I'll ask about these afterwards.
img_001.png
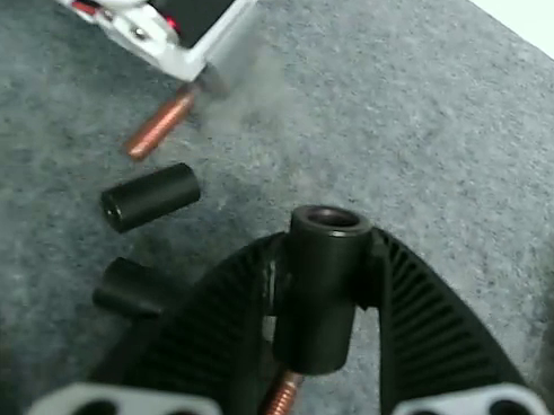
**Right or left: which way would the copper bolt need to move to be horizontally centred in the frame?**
Right.

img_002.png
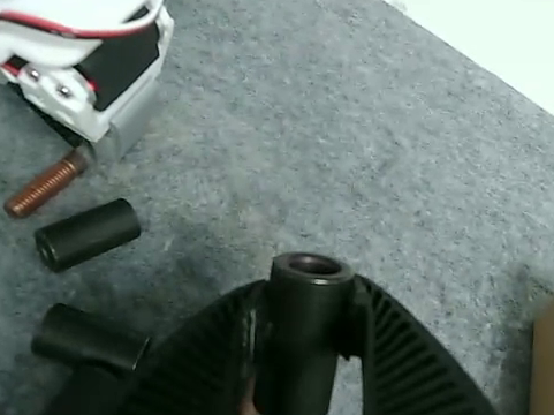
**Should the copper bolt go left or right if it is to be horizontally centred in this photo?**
Right.

